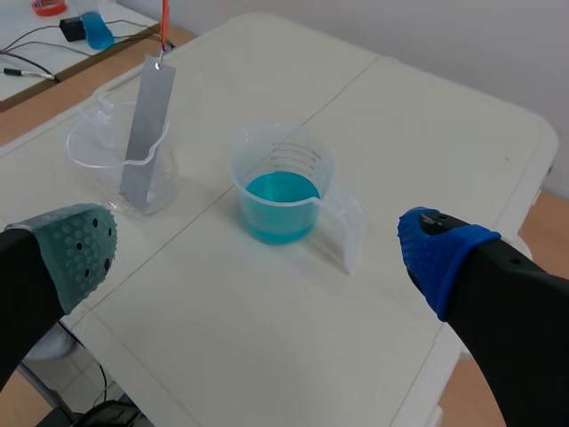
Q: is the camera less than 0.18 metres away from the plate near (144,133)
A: no
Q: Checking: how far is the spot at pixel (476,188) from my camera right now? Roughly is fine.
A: 0.39 metres.
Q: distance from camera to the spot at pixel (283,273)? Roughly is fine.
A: The camera is 0.33 metres from the spot at pixel (283,273).
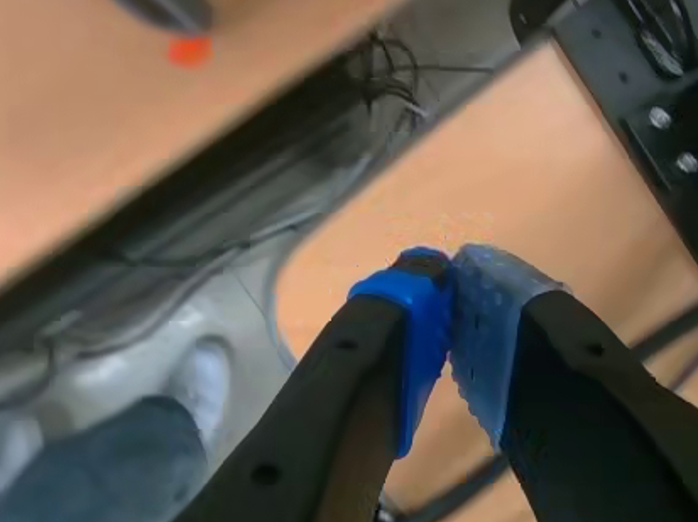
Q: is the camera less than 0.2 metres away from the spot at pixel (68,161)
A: no
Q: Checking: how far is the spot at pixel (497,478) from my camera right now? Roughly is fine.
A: 0.39 metres.
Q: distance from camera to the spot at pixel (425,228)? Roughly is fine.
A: The camera is 0.40 metres from the spot at pixel (425,228).
